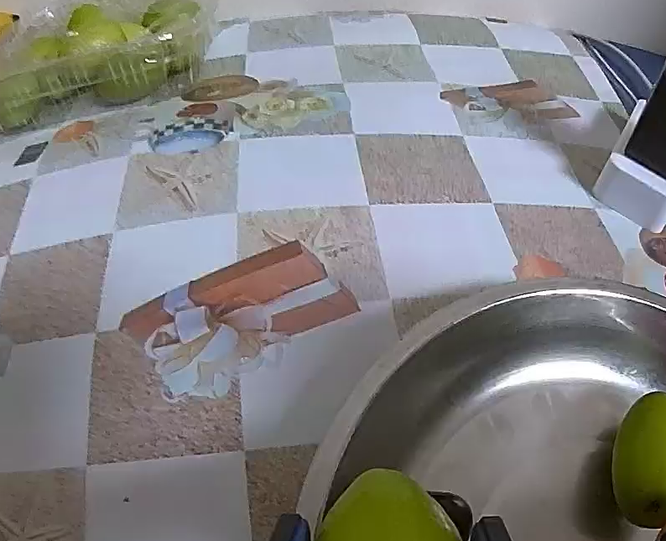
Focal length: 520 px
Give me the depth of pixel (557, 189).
0.285 m
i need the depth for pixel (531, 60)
0.382 m
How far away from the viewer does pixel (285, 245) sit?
0.248 m
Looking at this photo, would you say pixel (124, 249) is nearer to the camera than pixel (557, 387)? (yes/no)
no
